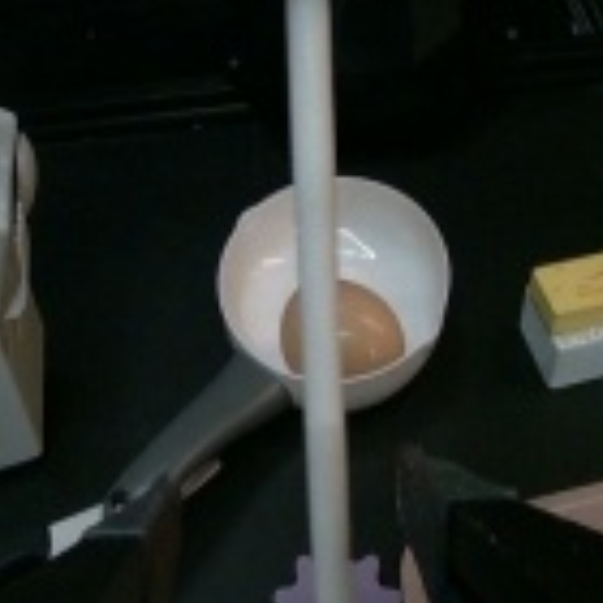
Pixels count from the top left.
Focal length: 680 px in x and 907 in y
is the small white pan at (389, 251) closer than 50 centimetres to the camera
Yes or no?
Yes

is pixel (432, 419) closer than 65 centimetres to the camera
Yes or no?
Yes

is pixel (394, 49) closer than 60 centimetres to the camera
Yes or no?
Yes

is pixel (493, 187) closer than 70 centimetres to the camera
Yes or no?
Yes

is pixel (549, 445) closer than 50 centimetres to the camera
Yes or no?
Yes

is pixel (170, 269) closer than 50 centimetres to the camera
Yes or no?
Yes

